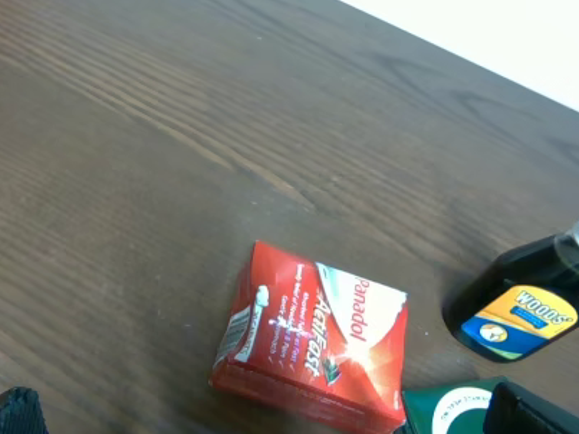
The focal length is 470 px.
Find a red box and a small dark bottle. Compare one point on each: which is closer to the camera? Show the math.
Red box: at (309, 358), depth ≈ 20.5 cm
Small dark bottle: at (535, 293), depth ≈ 23.1 cm
Depths: 20.5 < 23.1
Closer to the camera: red box
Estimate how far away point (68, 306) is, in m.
0.23
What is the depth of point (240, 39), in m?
0.42
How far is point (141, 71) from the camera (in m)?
0.35
